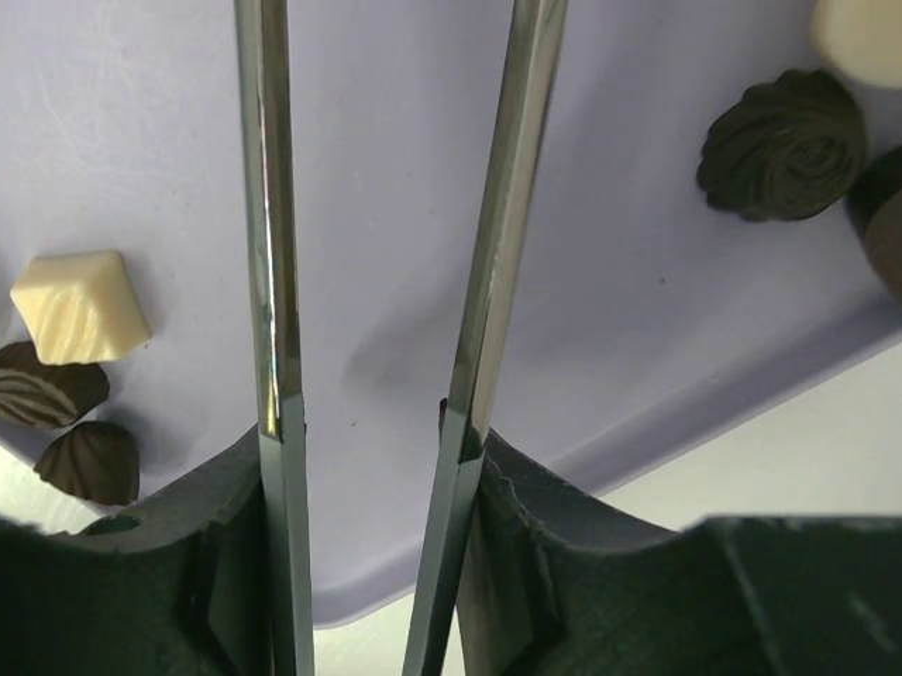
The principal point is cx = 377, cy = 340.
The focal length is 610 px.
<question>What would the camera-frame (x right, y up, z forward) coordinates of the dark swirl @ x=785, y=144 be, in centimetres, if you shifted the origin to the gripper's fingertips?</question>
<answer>(7.7, 5.3, -3.8)</answer>
